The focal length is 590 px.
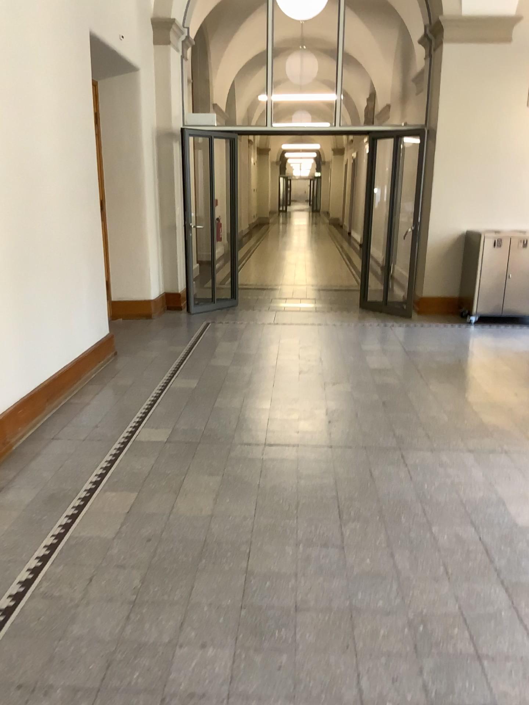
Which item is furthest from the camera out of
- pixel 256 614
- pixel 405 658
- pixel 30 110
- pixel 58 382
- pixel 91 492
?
pixel 58 382

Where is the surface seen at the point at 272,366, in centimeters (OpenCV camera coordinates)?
(8, 18, 497)

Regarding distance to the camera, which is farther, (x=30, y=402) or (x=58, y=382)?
(x=58, y=382)

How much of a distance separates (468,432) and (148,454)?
77.3 inches

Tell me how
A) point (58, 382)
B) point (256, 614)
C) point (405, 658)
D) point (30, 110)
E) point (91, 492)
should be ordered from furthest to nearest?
point (58, 382), point (30, 110), point (91, 492), point (256, 614), point (405, 658)

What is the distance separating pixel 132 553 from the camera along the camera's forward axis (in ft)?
8.09

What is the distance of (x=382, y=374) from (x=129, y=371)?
6.76 feet

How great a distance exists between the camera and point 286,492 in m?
2.95

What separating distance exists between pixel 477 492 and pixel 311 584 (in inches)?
44.1

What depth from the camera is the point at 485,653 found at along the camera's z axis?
1.93 meters

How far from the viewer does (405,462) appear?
3.27m

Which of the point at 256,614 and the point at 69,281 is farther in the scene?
the point at 69,281

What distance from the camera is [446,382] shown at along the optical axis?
15.0 feet

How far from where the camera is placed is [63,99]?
165 inches

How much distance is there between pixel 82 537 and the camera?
2.57 meters

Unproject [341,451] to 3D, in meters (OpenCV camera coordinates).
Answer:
(0.45, 0.62, 3.41)

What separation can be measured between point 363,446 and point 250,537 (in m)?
1.13

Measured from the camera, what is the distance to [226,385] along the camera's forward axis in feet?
14.8

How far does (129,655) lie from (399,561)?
44.0 inches

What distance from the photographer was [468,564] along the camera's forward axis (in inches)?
93.9

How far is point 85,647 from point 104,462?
1370 mm

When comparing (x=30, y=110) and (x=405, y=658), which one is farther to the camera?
(x=30, y=110)

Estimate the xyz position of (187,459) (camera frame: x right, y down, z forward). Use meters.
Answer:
(-0.43, 0.65, 3.31)
